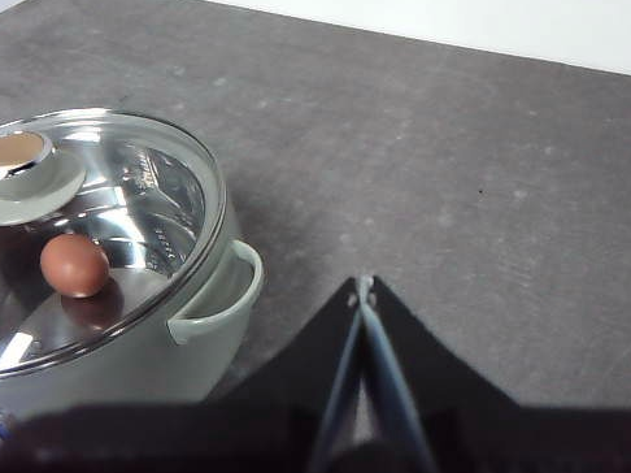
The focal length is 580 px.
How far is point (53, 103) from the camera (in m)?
0.73
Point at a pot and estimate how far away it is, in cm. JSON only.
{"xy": [121, 179], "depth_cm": 48.7}
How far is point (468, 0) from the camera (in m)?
0.80
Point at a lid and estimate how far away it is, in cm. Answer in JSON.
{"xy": [147, 199], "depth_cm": 49.3}
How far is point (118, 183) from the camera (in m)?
0.49
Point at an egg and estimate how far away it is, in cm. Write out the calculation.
Pixel: (74, 264)
Edges: (74, 234), (74, 296)
Size in the image = 296 − 234 = 62 px
Real size ≈ 4.5 cm
Distance = focal length × real size / size in the image = 580 × 4.5 / 62 = 42.1 cm
